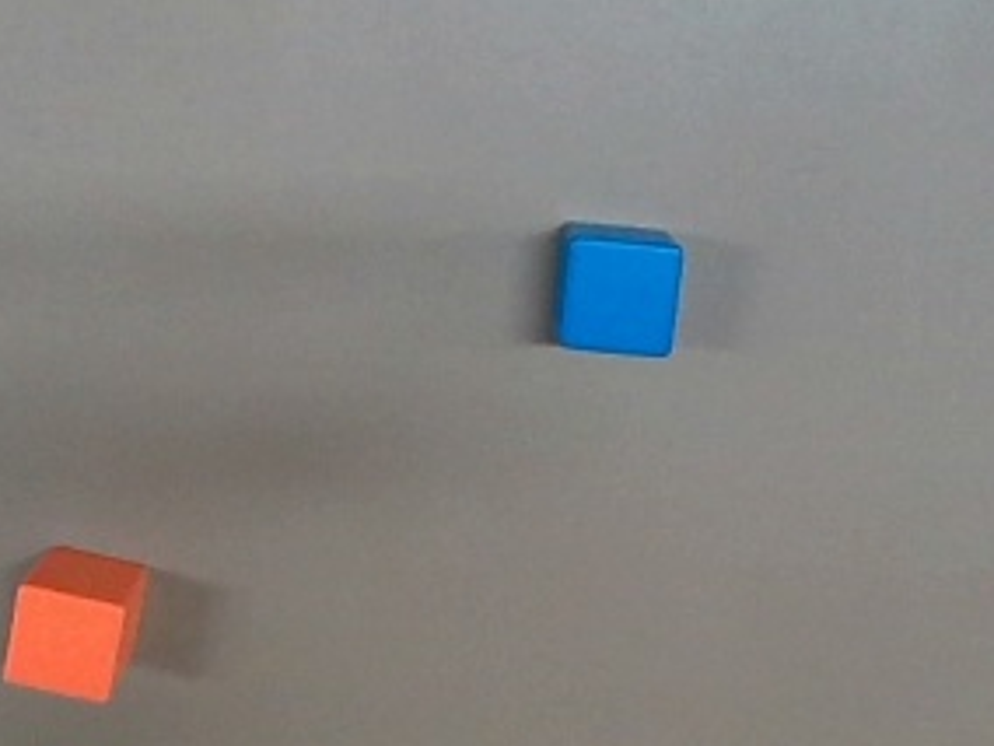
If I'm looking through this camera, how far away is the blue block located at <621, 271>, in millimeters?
Maybe 583 millimeters.
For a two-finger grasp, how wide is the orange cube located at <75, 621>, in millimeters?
It measures about 54 millimeters.
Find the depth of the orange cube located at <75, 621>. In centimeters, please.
Roughly 61.9 centimeters from the viewpoint.
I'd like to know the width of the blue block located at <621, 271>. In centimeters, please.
I'd estimate 5.0 centimeters.
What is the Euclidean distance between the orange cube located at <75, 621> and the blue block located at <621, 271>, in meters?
Best guess: 0.295 meters.
